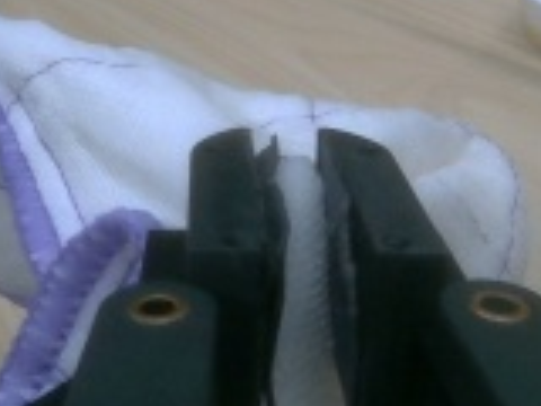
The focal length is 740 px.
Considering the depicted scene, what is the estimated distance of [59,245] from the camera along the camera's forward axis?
0.392 feet

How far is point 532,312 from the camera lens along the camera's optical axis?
0.235ft

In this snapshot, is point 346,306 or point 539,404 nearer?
point 539,404

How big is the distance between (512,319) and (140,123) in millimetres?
87

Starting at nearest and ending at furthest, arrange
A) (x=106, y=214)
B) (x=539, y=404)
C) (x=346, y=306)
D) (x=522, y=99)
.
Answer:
1. (x=539, y=404)
2. (x=346, y=306)
3. (x=106, y=214)
4. (x=522, y=99)

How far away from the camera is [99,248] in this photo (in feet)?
0.377

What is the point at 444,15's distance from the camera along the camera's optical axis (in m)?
0.361

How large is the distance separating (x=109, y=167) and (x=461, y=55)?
0.797ft

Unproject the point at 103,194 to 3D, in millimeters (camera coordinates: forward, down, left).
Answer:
(129, -2, 30)

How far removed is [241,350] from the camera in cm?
7.7

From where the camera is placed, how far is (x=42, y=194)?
125 mm

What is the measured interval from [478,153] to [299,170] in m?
0.061

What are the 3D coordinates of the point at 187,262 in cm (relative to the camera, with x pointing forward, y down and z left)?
(7.6, 0.6, 0.9)

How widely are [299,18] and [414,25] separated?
6.4 centimetres

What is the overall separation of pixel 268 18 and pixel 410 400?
343mm

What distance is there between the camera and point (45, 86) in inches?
5.85

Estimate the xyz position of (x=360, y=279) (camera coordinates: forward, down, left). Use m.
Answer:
(0.080, 0.008, -0.009)

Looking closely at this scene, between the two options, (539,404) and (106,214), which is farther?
(106,214)

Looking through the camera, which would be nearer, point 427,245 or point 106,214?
point 427,245

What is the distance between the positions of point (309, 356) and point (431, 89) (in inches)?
9.89

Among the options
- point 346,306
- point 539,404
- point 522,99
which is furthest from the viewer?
point 522,99

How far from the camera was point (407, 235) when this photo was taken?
80mm

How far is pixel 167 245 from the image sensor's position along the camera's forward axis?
8.5 centimetres
